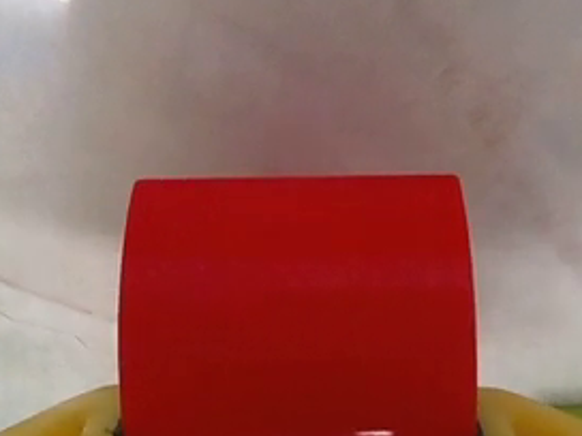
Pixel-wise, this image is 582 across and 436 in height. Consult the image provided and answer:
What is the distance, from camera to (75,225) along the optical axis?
0.110 metres

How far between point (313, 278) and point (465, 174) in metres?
0.035

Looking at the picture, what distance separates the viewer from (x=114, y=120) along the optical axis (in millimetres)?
100

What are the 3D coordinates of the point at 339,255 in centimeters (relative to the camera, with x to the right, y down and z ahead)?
(0.4, 0.3, 7.9)

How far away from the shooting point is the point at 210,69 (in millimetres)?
95

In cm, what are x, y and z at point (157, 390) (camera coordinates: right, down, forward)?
(-1.2, 1.6, 7.9)

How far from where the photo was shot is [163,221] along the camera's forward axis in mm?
83

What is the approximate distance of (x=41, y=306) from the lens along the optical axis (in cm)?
11.9

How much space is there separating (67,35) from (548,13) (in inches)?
2.12

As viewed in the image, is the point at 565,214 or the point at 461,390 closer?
the point at 461,390

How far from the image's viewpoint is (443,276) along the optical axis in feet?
0.256

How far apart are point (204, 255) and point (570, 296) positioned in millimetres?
60

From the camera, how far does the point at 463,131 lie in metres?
0.101

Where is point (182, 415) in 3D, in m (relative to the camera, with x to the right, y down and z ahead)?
(-0.010, 0.018, 0.080)

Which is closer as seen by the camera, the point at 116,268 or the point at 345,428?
the point at 345,428

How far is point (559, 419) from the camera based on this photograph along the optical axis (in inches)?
3.33

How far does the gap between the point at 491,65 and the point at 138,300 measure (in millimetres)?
47

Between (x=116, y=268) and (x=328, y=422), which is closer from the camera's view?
(x=328, y=422)

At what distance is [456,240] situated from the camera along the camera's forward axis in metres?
0.080
